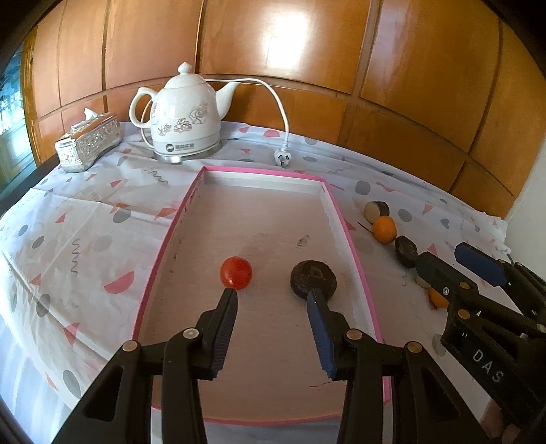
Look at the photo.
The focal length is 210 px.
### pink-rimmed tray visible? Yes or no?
Yes.

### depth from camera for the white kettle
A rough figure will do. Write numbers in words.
Thirty centimetres.

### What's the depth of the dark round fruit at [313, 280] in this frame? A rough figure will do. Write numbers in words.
Eighteen centimetres.

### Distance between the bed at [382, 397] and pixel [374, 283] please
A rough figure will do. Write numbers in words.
Bed not found.

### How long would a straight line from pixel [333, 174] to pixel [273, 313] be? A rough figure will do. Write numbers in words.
Thirty-one centimetres.

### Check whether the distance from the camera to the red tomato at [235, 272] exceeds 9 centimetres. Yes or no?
Yes.

